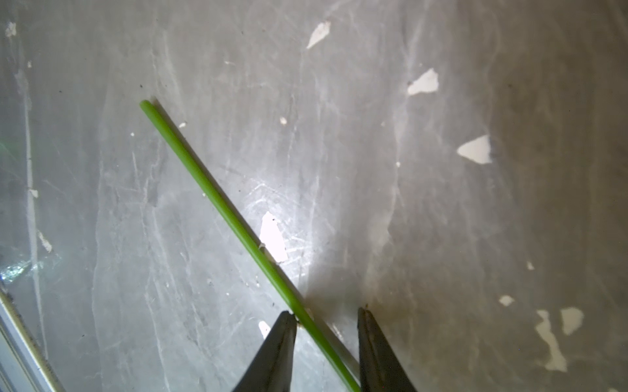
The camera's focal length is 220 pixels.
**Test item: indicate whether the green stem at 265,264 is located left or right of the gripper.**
left

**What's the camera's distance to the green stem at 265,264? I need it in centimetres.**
10.0

